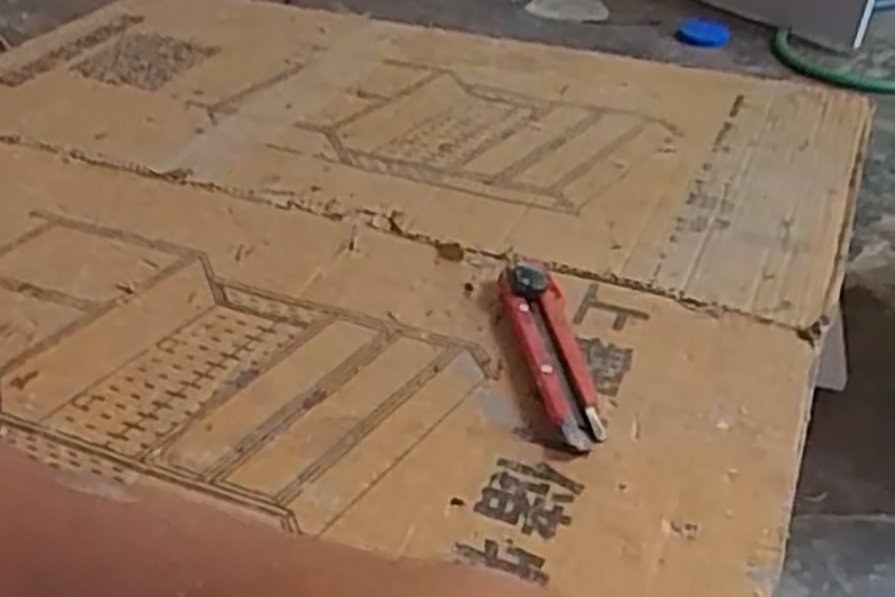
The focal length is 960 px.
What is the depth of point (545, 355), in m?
0.48
